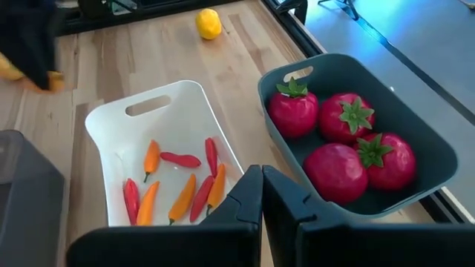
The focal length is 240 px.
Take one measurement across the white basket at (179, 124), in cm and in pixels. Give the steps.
Real size ≈ 13.5 cm
Opposite edges: (142, 93), (175, 198)
Apparent size = √((175 − 142)² + (198 − 93)²) = 110 px
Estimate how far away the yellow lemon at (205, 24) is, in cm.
46.0
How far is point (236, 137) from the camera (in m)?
0.35
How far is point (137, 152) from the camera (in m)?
0.33
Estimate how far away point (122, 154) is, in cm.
32.4
